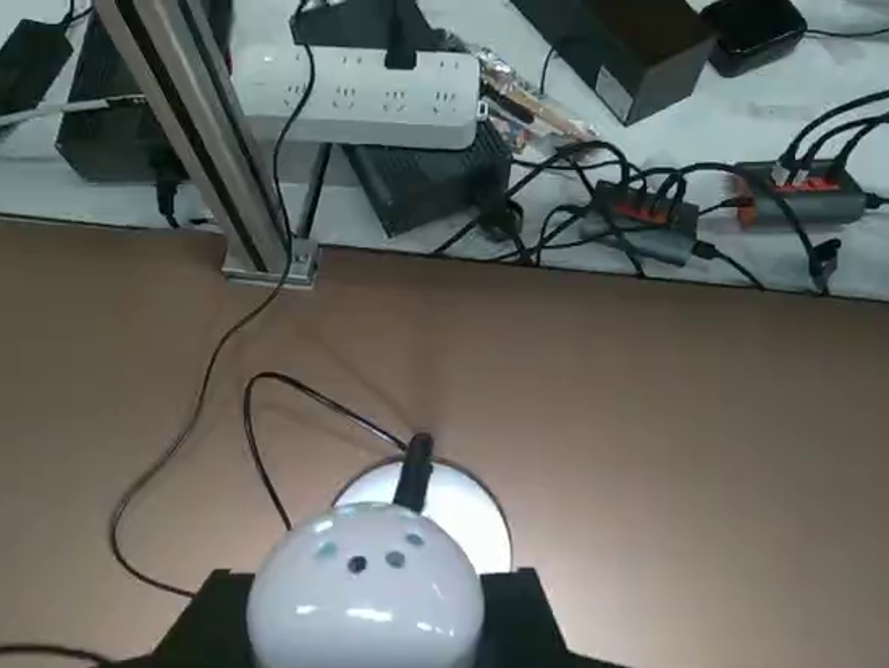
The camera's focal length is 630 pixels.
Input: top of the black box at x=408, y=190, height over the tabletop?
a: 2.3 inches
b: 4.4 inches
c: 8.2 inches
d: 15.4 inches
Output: a
